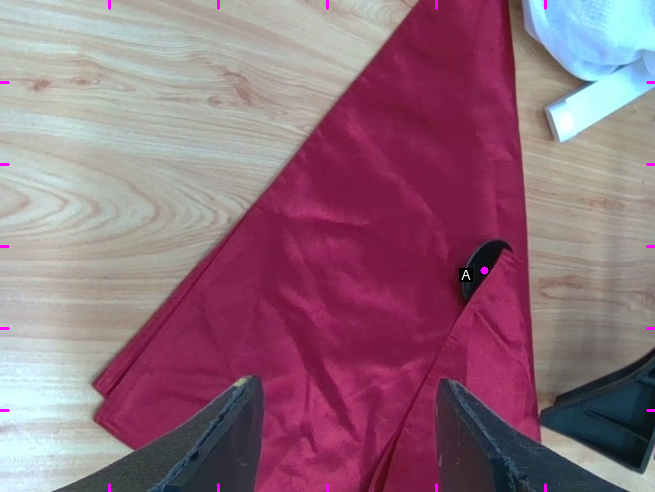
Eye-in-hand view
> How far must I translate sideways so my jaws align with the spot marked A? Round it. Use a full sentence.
In the left-right direction, the spot marked A is displaced from the claw by 0.10 m to the right.
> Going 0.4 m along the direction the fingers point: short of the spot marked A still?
No.
